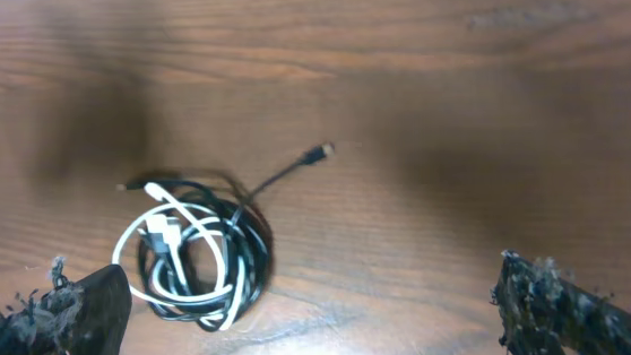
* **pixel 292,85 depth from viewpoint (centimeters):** 30.3
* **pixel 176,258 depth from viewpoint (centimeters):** 26.8
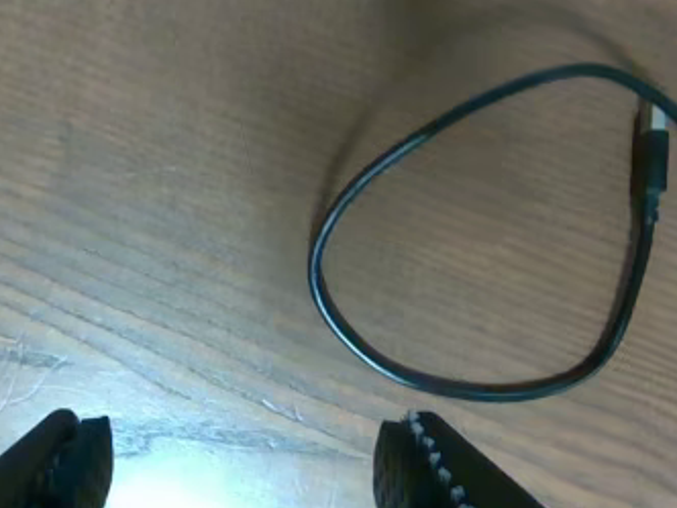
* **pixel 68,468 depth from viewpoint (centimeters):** 7.3
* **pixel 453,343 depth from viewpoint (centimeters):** 24.1
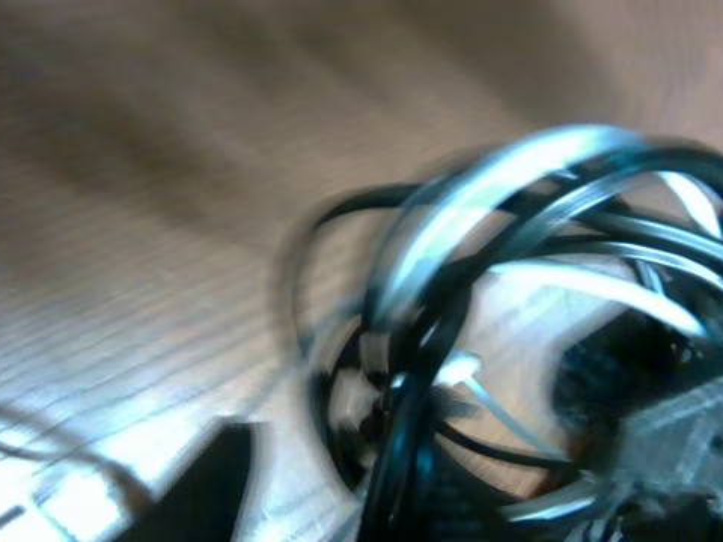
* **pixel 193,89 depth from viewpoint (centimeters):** 19.5
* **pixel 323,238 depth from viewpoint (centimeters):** 23.7
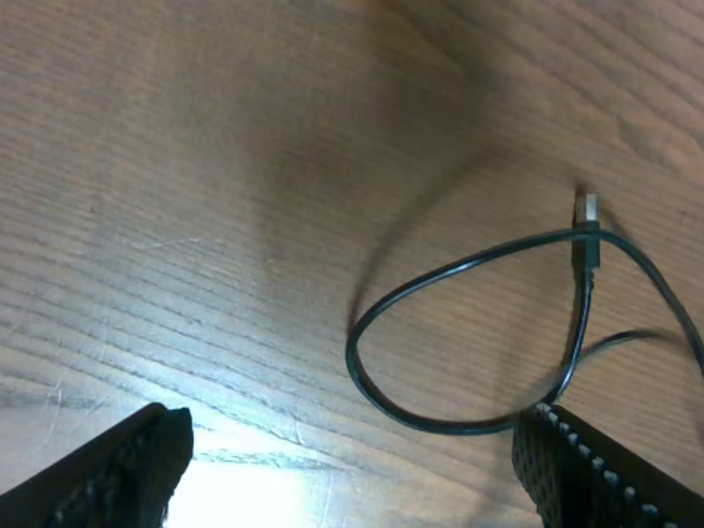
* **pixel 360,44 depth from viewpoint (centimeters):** 20.0
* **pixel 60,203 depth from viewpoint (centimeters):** 18.6
